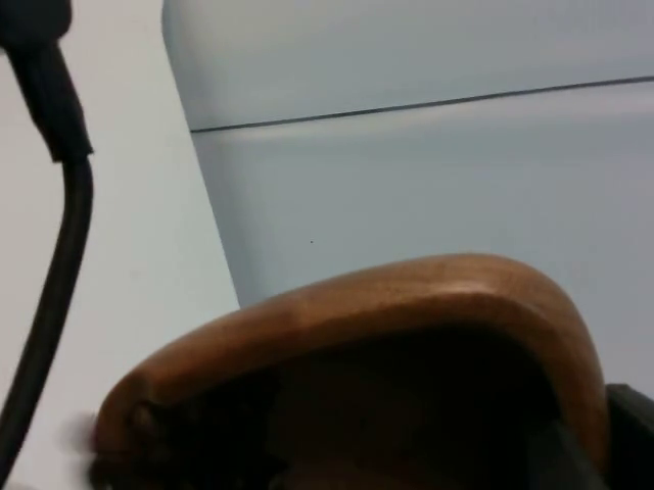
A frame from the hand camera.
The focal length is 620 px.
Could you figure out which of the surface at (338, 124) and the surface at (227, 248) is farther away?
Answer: surface at (227, 248)
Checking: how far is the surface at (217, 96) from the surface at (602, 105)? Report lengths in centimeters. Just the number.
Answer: 31.4
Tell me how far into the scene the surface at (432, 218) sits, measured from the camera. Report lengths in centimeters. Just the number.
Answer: 54.4
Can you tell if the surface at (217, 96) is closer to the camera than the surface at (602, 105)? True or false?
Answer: false
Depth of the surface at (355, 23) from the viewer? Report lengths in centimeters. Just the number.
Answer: 49.1
